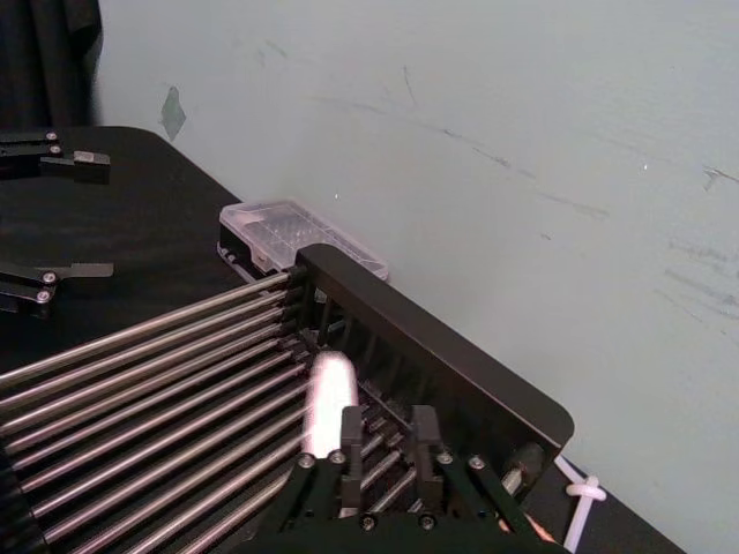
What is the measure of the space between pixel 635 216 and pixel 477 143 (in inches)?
4.73

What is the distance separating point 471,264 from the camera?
1.211 ft

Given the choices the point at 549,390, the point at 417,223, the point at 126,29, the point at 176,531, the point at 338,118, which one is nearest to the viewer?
the point at 176,531

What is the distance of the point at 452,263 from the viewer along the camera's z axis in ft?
1.252

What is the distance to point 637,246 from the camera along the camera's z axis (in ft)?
0.921

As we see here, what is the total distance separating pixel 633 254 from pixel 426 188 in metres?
0.164

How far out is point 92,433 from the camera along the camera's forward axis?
0.261 meters

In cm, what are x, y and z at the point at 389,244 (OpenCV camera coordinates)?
(1.6, -3.7, 42.6)

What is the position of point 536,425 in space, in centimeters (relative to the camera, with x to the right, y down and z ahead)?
(8.8, 7.6, 24.2)

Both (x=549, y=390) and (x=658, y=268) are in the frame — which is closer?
(x=658, y=268)

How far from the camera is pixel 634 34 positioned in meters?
0.253

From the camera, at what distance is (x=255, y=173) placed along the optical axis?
0.544 m

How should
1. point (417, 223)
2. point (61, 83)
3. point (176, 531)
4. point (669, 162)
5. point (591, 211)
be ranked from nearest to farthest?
point (176, 531) → point (669, 162) → point (591, 211) → point (417, 223) → point (61, 83)

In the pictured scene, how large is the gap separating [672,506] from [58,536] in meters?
0.369

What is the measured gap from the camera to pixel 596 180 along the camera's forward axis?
0.287 metres

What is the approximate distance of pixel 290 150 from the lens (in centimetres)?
48.7

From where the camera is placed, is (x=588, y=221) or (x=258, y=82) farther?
(x=258, y=82)

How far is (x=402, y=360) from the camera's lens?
0.983 ft

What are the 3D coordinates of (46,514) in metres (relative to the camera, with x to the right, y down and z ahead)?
(-0.161, 0.114, 0.223)

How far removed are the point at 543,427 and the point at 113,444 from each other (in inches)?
9.45

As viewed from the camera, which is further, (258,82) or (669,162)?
(258,82)

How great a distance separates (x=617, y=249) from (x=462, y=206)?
4.65 inches

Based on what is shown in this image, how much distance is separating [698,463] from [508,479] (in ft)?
0.524
